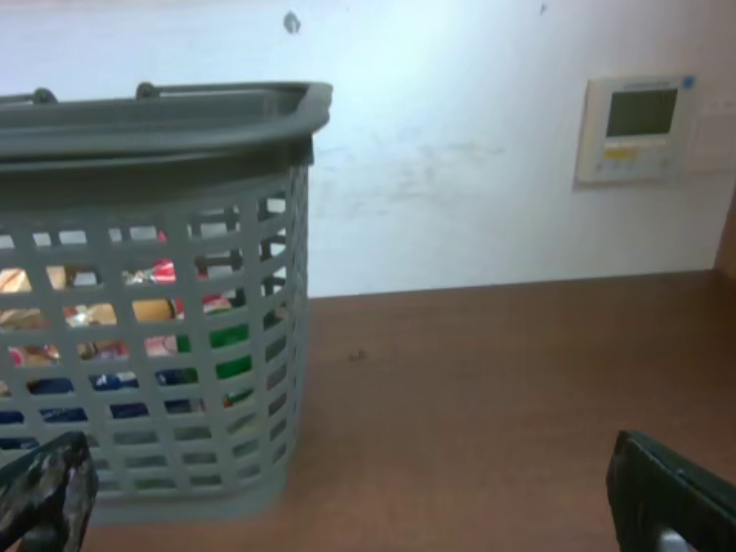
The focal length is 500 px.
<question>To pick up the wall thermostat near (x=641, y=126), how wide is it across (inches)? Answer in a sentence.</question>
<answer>It's about 5.2 inches across.</answer>
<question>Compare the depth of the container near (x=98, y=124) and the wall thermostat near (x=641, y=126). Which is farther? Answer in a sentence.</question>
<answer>The wall thermostat lies farther out.</answer>
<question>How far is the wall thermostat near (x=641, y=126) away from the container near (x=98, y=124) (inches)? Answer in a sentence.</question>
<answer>They're about 23.5 inches apart.</answer>
